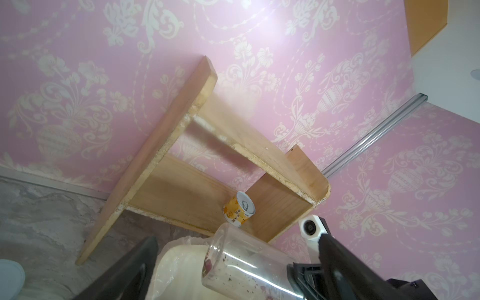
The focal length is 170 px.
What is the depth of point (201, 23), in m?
0.361
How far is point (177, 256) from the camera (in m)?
0.256
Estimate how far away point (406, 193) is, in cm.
61.3
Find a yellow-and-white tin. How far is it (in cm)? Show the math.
Position in the image: (239, 209)
Edge pixels: (230, 200), (247, 218)
Size in pixels = sqrt((247 - 230)**2 + (218 - 200)**2) = 25 px
Physical size ~ 6.7 cm
Depth = focal length * physical size / size in pixels = 170 * 6.7 / 25 = 45.6 cm
